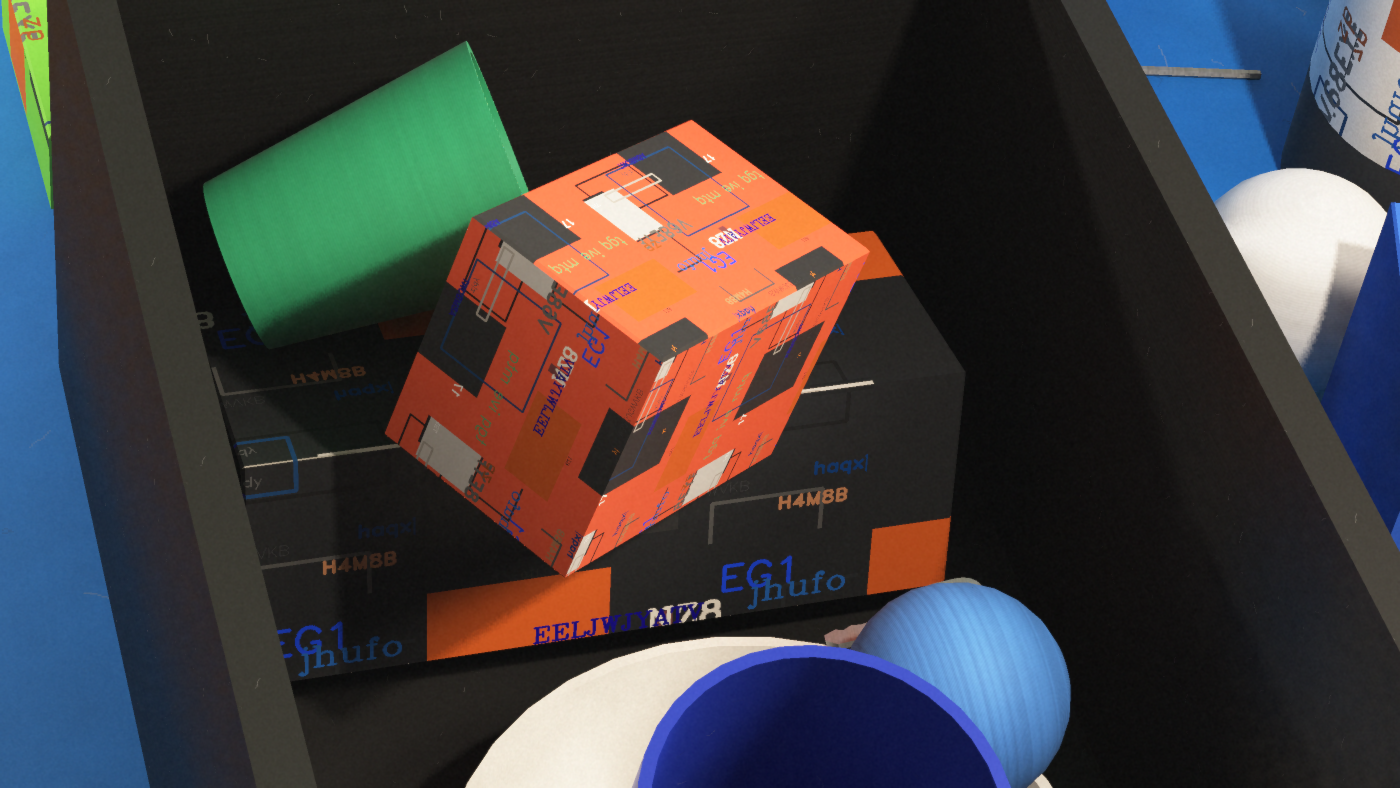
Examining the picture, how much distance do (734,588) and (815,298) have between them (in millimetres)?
108

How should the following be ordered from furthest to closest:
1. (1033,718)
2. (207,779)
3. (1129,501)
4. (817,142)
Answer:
(817,142) > (1129,501) > (1033,718) > (207,779)

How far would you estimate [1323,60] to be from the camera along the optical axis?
107.5 centimetres

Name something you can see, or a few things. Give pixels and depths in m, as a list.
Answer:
- cup (364, 204): 0.877 m

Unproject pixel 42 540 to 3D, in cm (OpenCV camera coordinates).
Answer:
(-18.0, 4.0, 95.8)

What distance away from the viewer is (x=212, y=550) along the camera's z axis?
742mm

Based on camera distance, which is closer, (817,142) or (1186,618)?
(1186,618)

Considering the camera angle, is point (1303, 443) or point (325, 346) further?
point (325, 346)

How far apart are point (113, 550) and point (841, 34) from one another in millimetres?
246

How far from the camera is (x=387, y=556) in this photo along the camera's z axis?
89.6 cm

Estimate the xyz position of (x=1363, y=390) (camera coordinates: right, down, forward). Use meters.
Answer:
(0.185, -0.001, 0.973)

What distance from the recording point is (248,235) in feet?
2.893

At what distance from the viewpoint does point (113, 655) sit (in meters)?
0.934

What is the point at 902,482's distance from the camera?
93.3 cm

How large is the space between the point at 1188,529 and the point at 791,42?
19.6 cm

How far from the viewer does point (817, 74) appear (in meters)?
0.984

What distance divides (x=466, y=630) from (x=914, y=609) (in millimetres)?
132

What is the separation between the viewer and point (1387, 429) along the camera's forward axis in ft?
3.085
